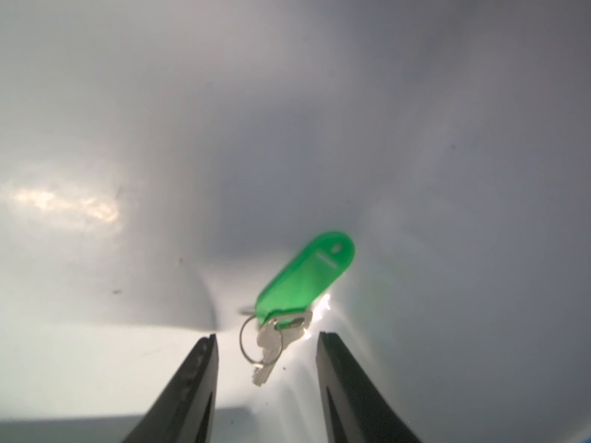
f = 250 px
Prompt: How far are the gripper fingertips from the green tag at pixel x=324, y=260? Roughly is fine. Don't use digits.
Response: four centimetres

Prompt: How far does the shallow white plastic tub at pixel x=137, y=145 sit to either side of the jaws? Roughly is fine. Don't use digits.
Response: left: three centimetres

Prompt: Find how much the shallow white plastic tub at pixel x=137, y=145 is above or below the end effector axis, per the wrist camera. Roughly is fine. Don't use digits.
Response: up: eight centimetres

Prompt: please estimate depth for the shallow white plastic tub at pixel x=137, y=145
Roughly is fine. Don't use digits.
Response: six centimetres

